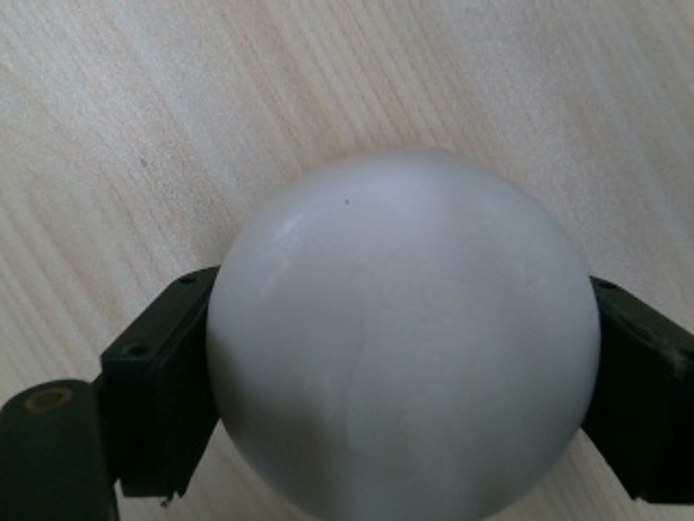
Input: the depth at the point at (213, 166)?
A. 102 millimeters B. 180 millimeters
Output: A
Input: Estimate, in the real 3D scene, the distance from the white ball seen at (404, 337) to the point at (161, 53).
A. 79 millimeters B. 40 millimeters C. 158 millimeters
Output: A
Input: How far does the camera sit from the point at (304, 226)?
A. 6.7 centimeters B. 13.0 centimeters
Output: A
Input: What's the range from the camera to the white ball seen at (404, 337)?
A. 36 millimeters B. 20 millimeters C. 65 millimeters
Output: C
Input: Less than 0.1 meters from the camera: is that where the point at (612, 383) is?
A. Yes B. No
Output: A
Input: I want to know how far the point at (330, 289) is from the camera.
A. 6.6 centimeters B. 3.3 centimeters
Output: A
